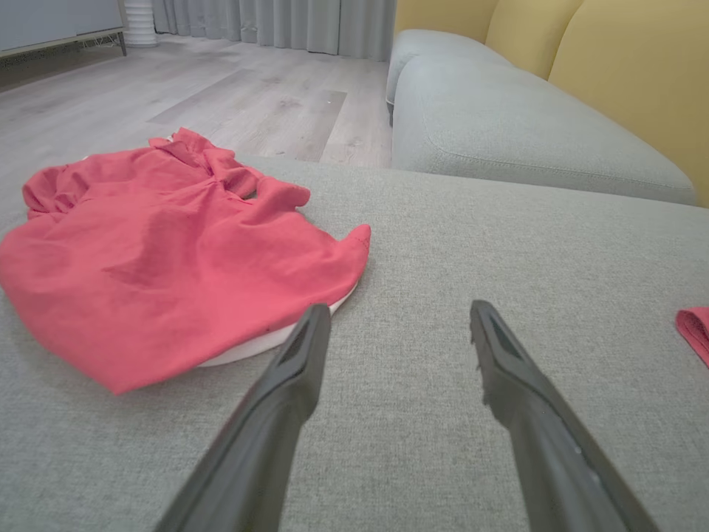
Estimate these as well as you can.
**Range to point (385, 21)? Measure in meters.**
3.29m or so.

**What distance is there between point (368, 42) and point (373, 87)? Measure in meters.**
Somewhere around 1.26m.

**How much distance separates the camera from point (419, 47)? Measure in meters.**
Roughly 1.65m from the viewpoint.

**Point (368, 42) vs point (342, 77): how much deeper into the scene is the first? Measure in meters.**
Point (368, 42) is farther by 0.77m.

